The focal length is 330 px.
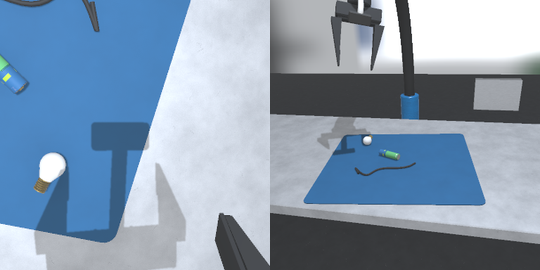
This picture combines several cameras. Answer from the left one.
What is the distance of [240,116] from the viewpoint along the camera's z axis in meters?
0.415

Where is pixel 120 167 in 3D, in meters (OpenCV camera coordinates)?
(-0.017, 0.038, 0.383)

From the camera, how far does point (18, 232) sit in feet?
1.202

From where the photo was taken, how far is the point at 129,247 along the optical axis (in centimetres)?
40.4

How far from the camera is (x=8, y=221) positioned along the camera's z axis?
1.181 feet

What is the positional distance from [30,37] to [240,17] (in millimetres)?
246

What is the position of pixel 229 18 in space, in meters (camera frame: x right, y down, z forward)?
(0.113, -0.140, 0.391)

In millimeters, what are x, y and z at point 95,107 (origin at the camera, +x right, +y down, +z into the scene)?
(-44, -31, 365)

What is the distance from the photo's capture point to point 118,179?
38.5cm

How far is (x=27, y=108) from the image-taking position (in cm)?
34.7

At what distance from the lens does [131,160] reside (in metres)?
0.385

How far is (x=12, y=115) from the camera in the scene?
13.53 inches

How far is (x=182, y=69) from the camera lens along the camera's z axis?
0.386 metres
